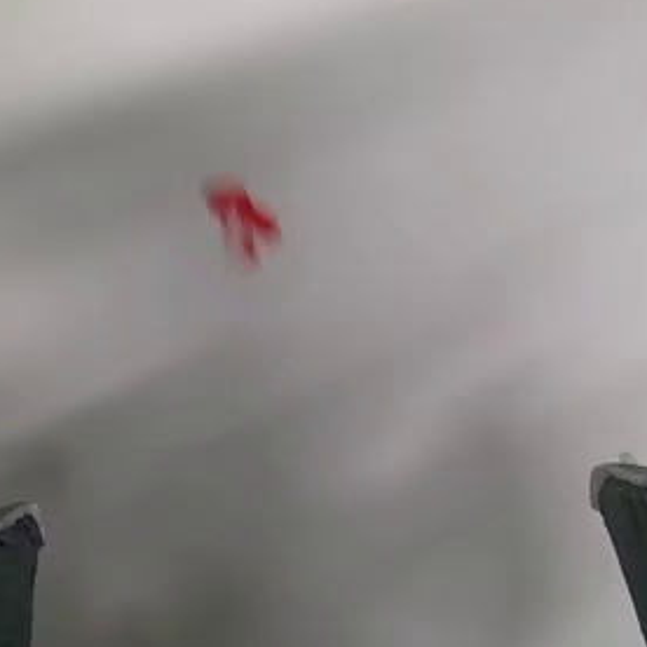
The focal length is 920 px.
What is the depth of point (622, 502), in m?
0.100
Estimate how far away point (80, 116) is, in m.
0.166
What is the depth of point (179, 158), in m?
0.168
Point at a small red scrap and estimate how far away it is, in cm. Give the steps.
Position in the image: (244, 216)
Edges: (206, 186), (268, 248)
Apparent size = √((268 − 206)² + (248 − 186)²) = 88 px
True size ≈ 1.6 cm
Depth = focal length × true size ÷ apparent size = 920 × 1.6 ÷ 88 = 16.7 cm
